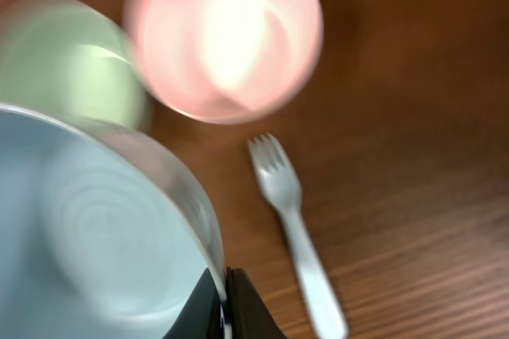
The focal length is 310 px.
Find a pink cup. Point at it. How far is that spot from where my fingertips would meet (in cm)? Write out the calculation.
Where the fingertips would meet: at (230, 280), depth ≈ 9.5 cm
Pink cup: at (226, 53), depth ≈ 24.5 cm
Ahead = object depth − fingertip depth = 24.5 − 9.5 = 15.0 cm
Right of the fingertips ≈ -0.3 cm
Down from the fingertips ≈ -12.7 cm
Total distance = √(ahead² + right² + down²) = √(15.0² + (-0.3)² + (-12.7)²) = 19.7 cm
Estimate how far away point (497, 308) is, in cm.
21.3
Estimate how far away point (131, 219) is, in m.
0.121
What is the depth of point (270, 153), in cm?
24.0
